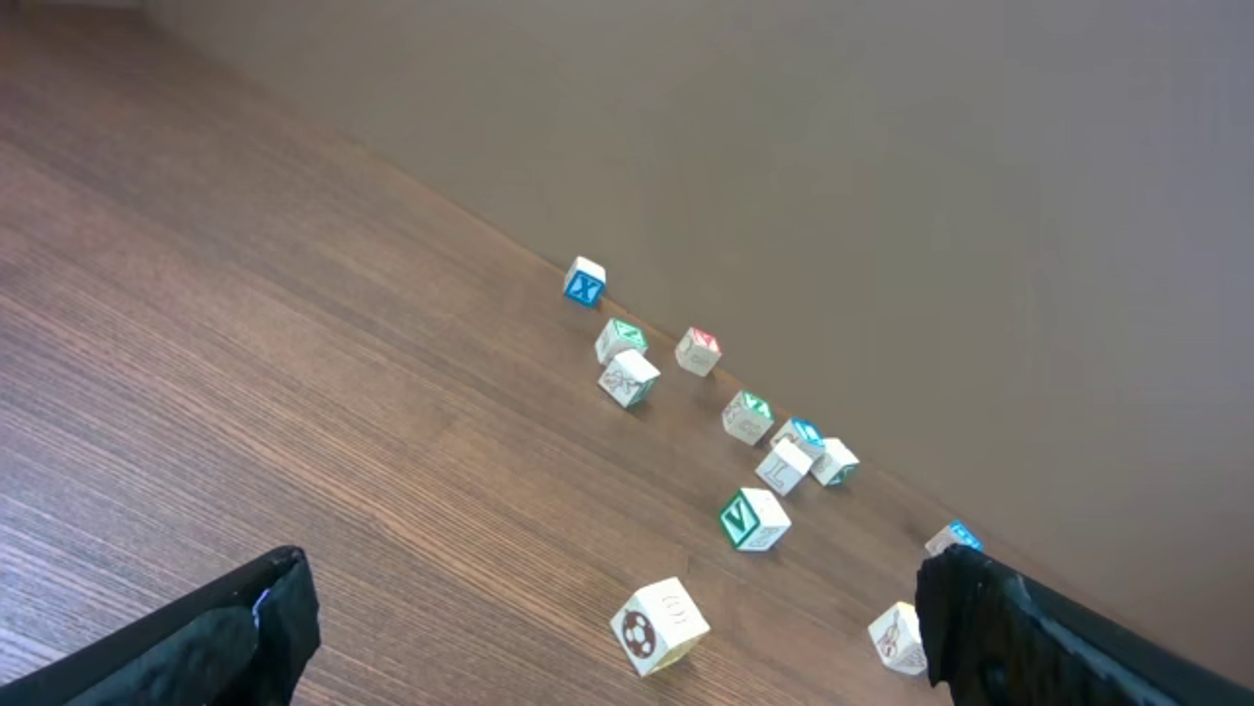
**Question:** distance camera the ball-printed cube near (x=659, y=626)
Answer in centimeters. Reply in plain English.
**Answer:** From the viewpoint of this photo, the ball-printed cube near (x=659, y=626) is 29.2 cm away.

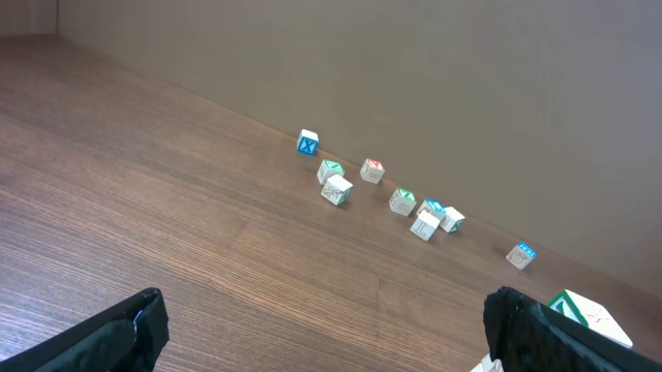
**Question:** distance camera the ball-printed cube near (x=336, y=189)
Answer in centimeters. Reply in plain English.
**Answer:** From the viewpoint of this photo, the ball-printed cube near (x=336, y=189) is 47.4 cm away.

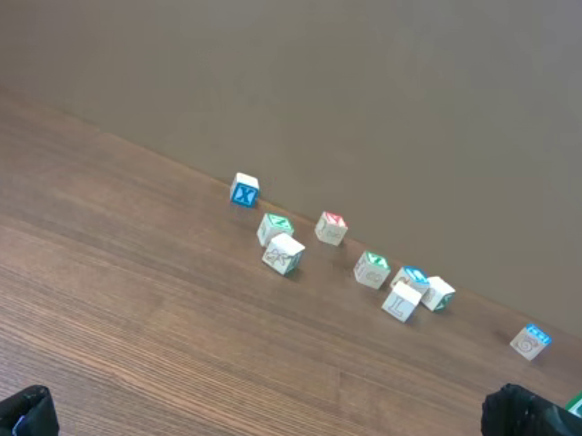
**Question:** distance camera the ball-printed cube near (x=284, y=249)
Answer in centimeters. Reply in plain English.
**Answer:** From the viewpoint of this photo, the ball-printed cube near (x=284, y=249) is 47.5 cm away.

